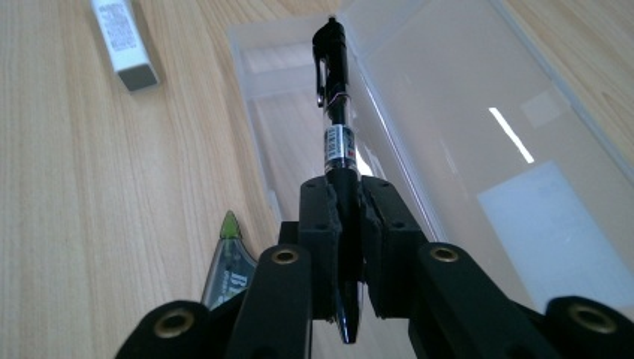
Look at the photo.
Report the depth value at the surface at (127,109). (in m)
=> 0.191 m.
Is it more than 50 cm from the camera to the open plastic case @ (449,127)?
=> No.
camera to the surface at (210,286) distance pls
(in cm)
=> 14.2 cm.
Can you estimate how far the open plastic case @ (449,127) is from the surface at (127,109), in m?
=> 0.195 m.
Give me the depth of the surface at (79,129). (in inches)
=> 7.2 in.
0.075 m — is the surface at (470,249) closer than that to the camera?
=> No.
